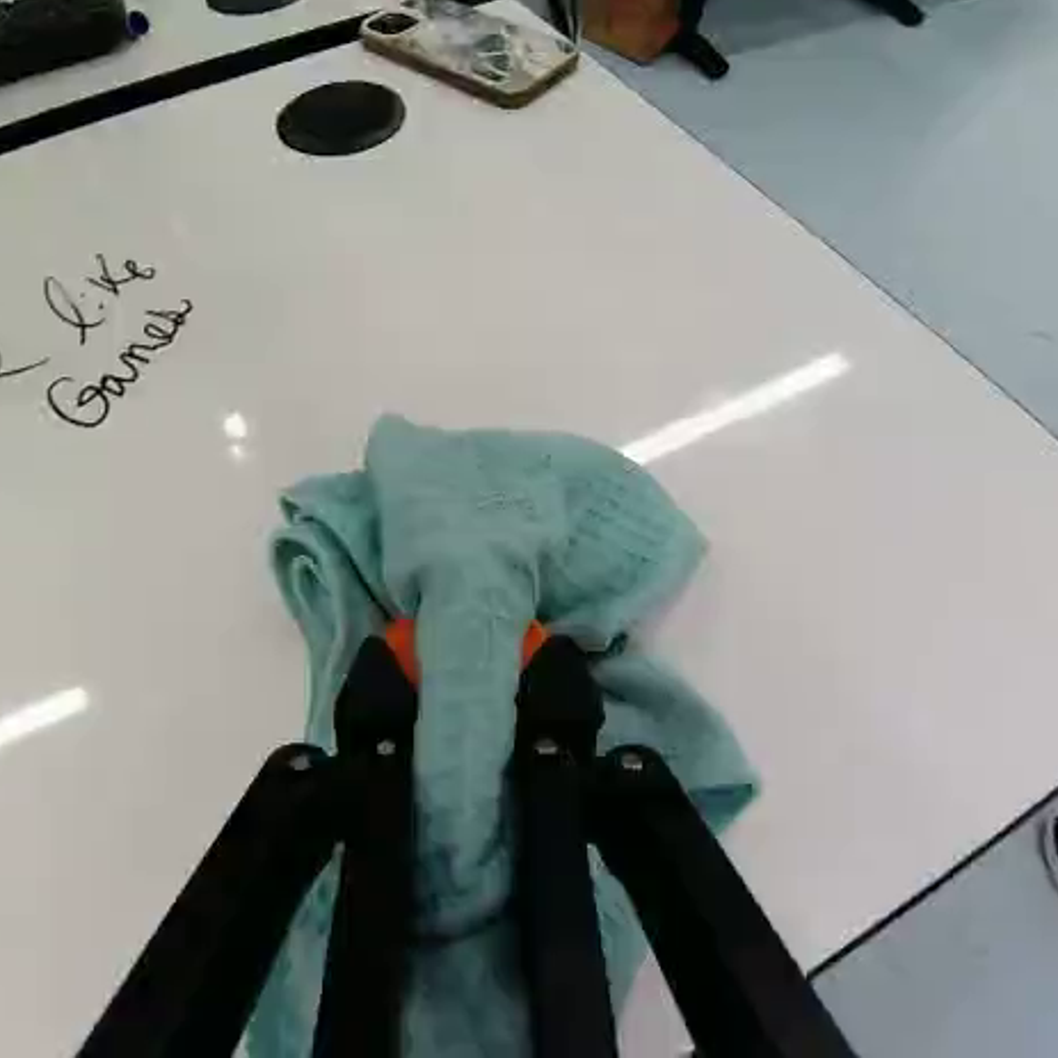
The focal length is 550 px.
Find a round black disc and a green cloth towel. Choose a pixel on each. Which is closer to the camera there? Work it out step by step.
Round black disc: pixel (337, 119), depth: about 37.0 cm
Green cloth towel: pixel (474, 533), depth: about 15.3 cm
Depths: 15.3 < 37.0
Closer to the camera: green cloth towel
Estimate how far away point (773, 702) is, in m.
0.20
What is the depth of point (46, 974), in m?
0.16
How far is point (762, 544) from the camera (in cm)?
22.3
